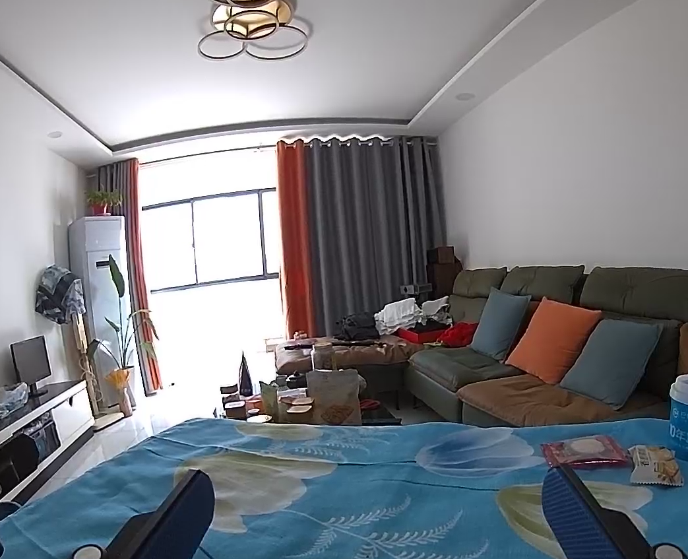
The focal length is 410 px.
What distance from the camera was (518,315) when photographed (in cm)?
207.1

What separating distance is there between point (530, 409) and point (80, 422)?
9.137ft

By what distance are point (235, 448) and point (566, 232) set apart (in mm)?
2357

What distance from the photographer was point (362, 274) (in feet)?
12.946

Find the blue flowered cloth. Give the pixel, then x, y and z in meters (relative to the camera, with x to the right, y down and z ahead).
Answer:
(373, 537), at (0.019, 0.179, 0.242)

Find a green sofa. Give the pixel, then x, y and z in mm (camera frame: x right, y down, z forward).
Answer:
[643,295], at (1280, 4, 1408)

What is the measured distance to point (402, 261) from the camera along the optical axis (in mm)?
4002

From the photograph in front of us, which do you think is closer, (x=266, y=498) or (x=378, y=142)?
(x=266, y=498)

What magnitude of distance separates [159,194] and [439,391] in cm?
343.4

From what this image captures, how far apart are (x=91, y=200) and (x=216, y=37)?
2.084m

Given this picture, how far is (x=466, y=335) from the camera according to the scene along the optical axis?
2503 millimetres

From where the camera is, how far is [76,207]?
3.300 metres

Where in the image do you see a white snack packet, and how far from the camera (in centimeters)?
(655, 464), 24.5 centimeters

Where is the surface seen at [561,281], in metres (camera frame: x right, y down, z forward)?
(1.177, -0.031, 1.993)

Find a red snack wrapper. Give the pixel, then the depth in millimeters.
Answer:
[588,451], 310 millimeters

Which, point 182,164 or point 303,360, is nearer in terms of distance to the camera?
point 303,360

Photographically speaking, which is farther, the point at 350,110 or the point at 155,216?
the point at 155,216

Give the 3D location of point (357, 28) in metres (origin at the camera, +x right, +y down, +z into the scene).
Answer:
(0.048, -1.560, 2.143)

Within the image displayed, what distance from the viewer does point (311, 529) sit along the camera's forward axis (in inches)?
10.15

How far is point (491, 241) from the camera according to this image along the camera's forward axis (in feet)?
10.306

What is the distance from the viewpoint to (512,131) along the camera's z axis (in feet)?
8.847
